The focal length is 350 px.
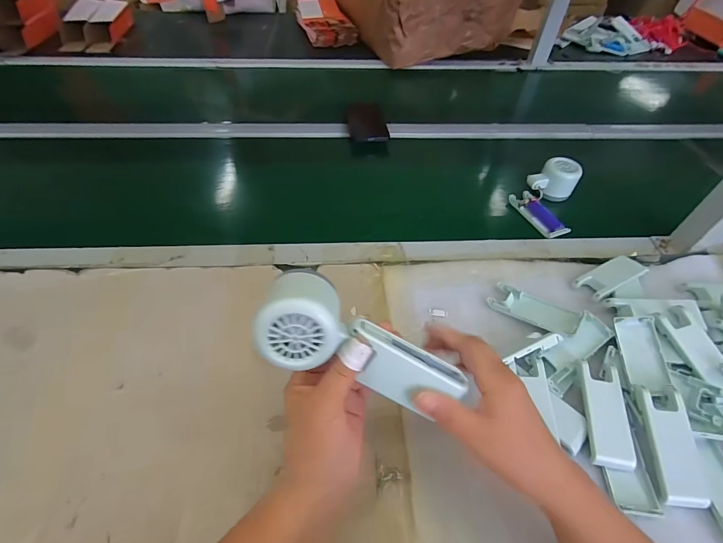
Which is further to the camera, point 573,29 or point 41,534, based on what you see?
point 573,29

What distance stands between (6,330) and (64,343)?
75 millimetres

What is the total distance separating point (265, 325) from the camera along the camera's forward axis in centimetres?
23.2

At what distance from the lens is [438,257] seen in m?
0.498

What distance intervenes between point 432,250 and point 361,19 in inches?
32.05

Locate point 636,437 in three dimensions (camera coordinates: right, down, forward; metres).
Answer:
(0.266, 0.160, 0.342)

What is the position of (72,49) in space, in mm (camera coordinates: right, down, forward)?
(-789, -606, 970)

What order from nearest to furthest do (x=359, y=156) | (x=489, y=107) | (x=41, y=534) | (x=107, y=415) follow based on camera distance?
(x=41, y=534)
(x=107, y=415)
(x=359, y=156)
(x=489, y=107)

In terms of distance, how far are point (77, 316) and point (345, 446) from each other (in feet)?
1.279

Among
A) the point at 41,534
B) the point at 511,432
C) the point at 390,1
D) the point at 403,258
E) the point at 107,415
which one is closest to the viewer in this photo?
the point at 511,432

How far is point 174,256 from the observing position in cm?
50.4

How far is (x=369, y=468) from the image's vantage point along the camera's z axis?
0.341 meters

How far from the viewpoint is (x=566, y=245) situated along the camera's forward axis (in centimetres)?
52.2

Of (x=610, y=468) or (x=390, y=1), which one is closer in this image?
(x=610, y=468)

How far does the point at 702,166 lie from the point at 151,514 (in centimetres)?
107.3

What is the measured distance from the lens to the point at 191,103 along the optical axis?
1.358 meters

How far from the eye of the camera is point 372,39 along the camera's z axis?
3.145 feet

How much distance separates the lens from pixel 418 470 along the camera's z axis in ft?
1.111

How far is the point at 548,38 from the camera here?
919 millimetres

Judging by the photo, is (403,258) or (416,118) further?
(416,118)

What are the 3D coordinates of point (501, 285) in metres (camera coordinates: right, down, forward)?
(0.183, 0.018, 0.461)

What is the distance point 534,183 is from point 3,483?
755 millimetres

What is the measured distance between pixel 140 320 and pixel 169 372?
8.4 cm
